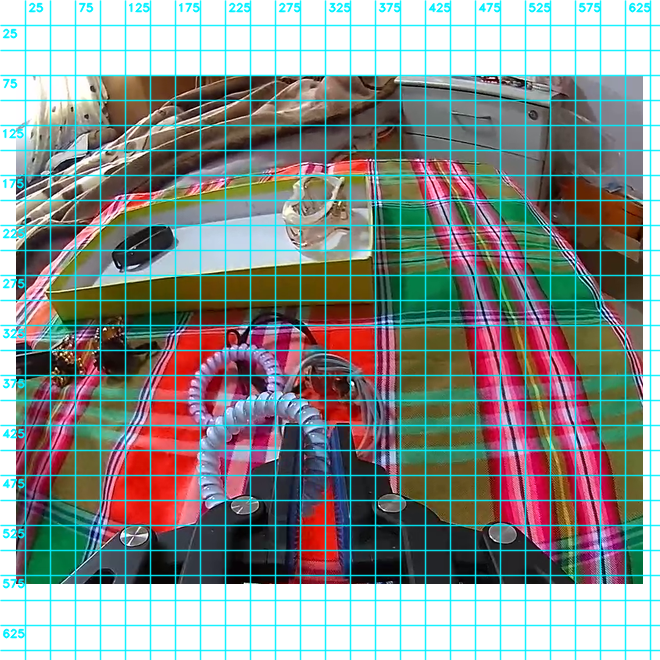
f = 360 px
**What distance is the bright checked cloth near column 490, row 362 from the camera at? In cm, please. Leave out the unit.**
18.1

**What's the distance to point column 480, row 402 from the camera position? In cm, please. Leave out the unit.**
16.4

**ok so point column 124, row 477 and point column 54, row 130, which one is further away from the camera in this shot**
point column 54, row 130

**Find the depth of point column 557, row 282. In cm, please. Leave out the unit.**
22.0

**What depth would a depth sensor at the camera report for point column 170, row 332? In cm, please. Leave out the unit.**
22.8

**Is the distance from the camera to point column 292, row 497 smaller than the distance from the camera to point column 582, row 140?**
yep

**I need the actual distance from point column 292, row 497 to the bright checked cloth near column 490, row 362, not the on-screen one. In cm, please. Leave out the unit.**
14.2

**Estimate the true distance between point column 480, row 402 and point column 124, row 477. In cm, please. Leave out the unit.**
18.5

